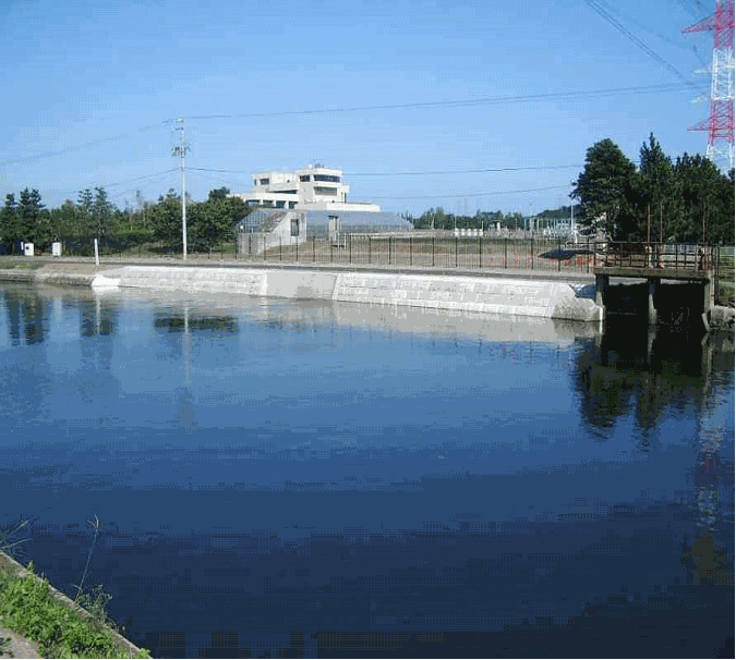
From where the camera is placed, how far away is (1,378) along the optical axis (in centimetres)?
2725

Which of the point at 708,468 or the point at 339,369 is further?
the point at 339,369

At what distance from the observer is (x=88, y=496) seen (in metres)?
15.6

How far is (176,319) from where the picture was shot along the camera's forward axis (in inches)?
1715

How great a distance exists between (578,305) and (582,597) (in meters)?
28.8

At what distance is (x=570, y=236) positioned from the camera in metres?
70.8

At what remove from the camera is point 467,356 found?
30547 millimetres

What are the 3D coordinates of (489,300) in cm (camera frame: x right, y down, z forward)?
(603, -149, 4375)

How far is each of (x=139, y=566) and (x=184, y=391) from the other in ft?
42.0

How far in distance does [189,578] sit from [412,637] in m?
3.37

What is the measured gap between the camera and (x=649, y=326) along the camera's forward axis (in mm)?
37375

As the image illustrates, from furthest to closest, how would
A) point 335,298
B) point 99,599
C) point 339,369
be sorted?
point 335,298
point 339,369
point 99,599

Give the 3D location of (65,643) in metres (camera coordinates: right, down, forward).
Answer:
(-2.95, 3.07, 8.59)

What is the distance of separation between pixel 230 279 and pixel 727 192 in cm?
3134

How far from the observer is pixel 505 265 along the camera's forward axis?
188 ft

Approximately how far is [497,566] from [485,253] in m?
55.2

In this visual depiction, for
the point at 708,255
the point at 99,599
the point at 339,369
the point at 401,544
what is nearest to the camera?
the point at 99,599

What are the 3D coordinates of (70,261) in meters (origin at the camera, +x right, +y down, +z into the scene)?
(-27.06, -6.20, 79.81)

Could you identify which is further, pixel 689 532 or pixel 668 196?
pixel 668 196

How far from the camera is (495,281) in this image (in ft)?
146

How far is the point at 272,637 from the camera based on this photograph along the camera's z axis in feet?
34.9

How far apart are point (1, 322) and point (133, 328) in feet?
26.4

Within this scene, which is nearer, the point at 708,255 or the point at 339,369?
the point at 339,369
